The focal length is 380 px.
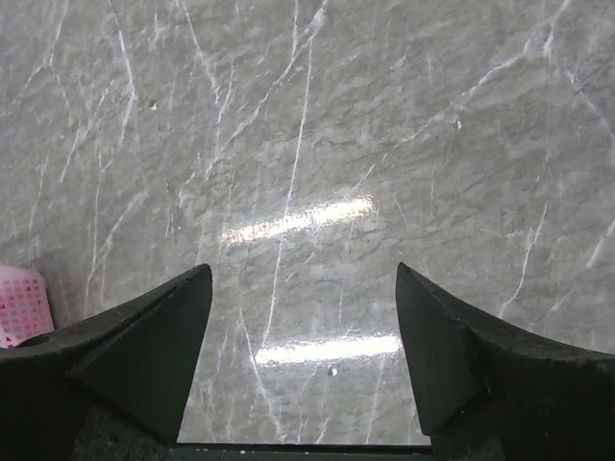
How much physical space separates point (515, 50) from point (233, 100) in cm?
28.5

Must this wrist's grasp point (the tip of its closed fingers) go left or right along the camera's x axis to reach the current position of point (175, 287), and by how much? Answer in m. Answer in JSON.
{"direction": "left", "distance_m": 0.038}

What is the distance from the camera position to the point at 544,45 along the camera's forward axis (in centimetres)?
31.3

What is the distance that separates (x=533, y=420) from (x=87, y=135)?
0.60 m

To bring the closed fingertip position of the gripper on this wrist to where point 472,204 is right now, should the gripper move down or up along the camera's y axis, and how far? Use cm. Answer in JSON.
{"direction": "up", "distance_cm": 4.0}

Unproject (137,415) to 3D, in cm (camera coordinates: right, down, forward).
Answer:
(-4.2, 4.4, 8.9)

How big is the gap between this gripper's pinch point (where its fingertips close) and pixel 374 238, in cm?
22.4

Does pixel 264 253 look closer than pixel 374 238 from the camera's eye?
No

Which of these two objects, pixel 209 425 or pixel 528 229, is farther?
pixel 209 425

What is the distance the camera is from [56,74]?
0.55 metres

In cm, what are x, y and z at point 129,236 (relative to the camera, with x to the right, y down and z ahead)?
(-24.0, 1.0, 48.7)

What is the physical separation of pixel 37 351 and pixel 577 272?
35.0 centimetres

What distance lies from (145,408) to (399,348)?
0.29m

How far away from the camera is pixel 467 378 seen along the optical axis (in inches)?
3.09

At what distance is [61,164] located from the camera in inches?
21.26

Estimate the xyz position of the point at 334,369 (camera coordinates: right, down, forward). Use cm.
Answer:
(2.0, 14.1, 37.7)

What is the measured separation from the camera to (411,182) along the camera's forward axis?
1.153 feet

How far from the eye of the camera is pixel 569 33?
306mm

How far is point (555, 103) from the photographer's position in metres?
0.31

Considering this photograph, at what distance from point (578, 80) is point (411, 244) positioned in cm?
19.0

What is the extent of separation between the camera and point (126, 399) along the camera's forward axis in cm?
8.4

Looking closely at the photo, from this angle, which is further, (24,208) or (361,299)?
(24,208)

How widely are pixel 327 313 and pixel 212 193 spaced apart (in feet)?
0.62

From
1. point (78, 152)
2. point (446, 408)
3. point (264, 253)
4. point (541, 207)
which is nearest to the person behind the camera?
point (446, 408)

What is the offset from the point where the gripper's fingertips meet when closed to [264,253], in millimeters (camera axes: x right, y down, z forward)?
(-49, 8, 261)

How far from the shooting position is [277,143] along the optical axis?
406 millimetres

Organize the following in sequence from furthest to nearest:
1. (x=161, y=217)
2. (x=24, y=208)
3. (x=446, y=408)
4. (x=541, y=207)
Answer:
(x=24, y=208) → (x=161, y=217) → (x=541, y=207) → (x=446, y=408)
